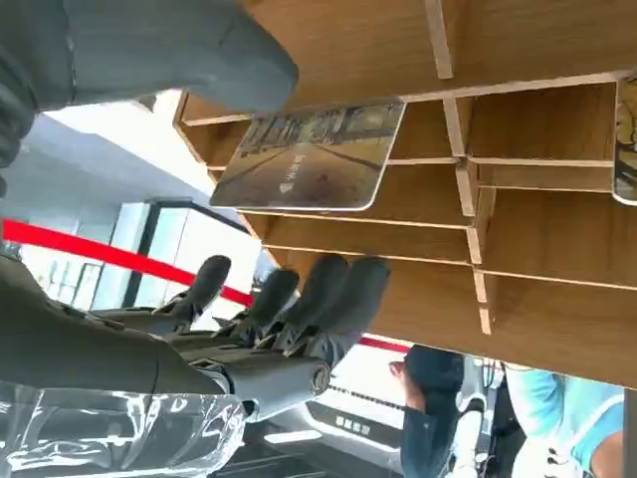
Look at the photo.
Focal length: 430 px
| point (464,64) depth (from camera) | 11.2 cm |
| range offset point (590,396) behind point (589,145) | 64.4 cm |
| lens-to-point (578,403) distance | 77.2 cm |
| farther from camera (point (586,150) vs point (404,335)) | point (404,335) |
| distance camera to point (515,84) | 10.6 cm |
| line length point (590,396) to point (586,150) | 81.2 cm |
